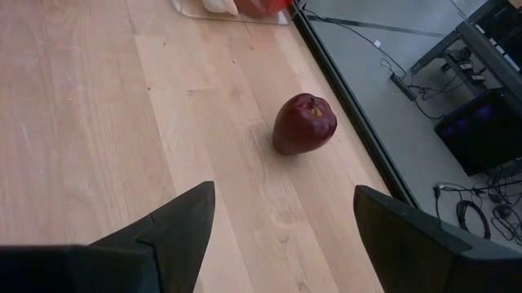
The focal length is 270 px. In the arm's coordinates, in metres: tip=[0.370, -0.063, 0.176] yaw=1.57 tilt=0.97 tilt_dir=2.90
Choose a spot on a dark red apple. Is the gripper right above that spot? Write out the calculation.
Dark red apple: pixel (305, 126)
Spot straight below the gripper: (212, 264)
Error right in the picture ≈ 0.079 m
Error up in the picture ≈ 0.138 m
Picture right, in the arm's axes = (cos(yaw), sin(yaw)) = (cos(1.57), sin(1.57)) = (0.001, 1.000)
Picture up, in the arm's axes = (-sin(yaw), cos(yaw)) = (-1.000, 0.001)
Move = error right × picture right + error up × picture up = 0.079 × (0.001, 1.000) + 0.138 × (-1.000, 0.001) = (-0.138, 0.079) m
Target = tip + move = (0.370, -0.063) + (-0.138, 0.079) = (0.232, 0.016) m
Distance to move = √((-0.138)² + 0.079²) = 0.159 m
Lined up (within 0.02 m)? 0.159 ≥ 0.02, so no
